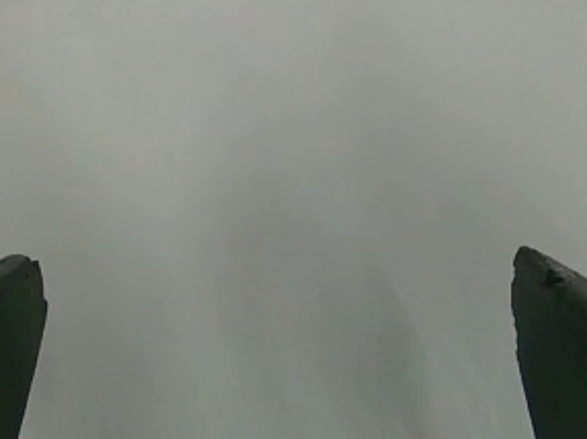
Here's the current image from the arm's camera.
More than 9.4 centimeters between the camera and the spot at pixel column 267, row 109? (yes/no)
Yes
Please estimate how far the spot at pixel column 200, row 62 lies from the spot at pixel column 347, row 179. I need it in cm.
5.7 centimeters
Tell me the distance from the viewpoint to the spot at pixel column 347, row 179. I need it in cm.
21.6 centimeters
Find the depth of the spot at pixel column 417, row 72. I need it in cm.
21.9 centimeters
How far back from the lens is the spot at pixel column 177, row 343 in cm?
21.6 centimeters
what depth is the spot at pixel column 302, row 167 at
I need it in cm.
22.0 centimeters
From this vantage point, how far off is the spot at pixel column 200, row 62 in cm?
23.2 centimeters
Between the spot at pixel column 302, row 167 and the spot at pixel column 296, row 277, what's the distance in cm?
3.0 centimeters
